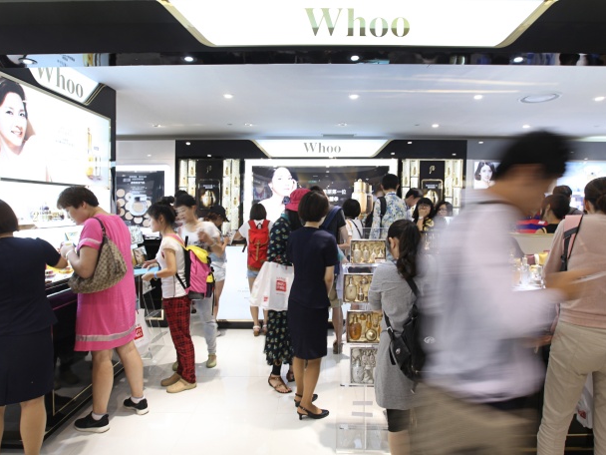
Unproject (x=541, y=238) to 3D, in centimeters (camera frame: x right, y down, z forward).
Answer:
(208, 10, 339)

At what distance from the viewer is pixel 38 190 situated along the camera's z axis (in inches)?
140

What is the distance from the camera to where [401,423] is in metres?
1.97

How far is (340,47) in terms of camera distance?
2110 mm

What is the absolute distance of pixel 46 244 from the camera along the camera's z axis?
6.99ft

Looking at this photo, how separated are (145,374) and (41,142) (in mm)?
2332

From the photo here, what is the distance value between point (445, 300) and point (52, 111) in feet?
13.1

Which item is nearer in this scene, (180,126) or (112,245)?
(112,245)

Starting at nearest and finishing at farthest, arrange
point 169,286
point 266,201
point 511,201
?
1. point 511,201
2. point 169,286
3. point 266,201

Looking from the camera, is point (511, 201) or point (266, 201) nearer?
point (511, 201)

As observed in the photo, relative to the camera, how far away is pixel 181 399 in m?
3.11

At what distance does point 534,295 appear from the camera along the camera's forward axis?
110 cm

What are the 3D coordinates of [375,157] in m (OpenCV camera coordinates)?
(1.52, -1.48, 8.23)

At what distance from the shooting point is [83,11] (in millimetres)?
2204

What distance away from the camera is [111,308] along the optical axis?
2.63 metres

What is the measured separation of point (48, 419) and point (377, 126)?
20.3 feet

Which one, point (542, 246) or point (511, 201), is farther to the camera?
point (542, 246)

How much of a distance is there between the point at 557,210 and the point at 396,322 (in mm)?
1839

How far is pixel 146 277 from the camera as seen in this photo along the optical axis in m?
3.17

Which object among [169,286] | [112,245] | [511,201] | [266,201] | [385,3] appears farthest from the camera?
[266,201]

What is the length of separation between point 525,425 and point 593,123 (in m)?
7.20

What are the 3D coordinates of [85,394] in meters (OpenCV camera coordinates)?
(-1.65, 1.26, 2.96)

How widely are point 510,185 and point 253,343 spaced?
3.64 metres
